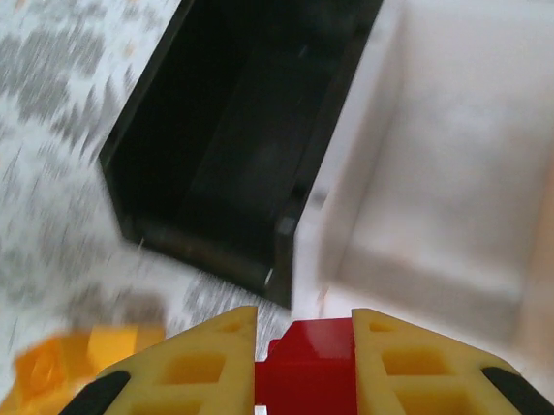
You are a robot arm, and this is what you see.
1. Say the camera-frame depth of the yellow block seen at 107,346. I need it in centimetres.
21.9
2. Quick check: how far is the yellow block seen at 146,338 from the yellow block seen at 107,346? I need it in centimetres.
2.2
